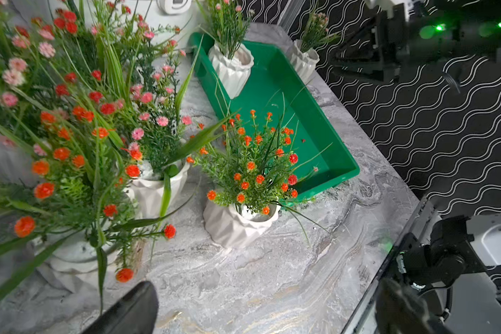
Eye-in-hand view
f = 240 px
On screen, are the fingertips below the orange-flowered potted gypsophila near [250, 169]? Yes.
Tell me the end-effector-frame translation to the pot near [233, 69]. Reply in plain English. I'd say 6.6cm to the left, 2.9cm up and 41.8cm forward.
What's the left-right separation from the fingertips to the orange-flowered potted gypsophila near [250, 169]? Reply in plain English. Roughly 1.9cm to the left for the orange-flowered potted gypsophila near [250, 169].
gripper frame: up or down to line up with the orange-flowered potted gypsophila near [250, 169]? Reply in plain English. For pointing at the orange-flowered potted gypsophila near [250, 169], the required vertical shift in the gripper's frame is down.
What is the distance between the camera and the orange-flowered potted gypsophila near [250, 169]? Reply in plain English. It's 24.4cm away.
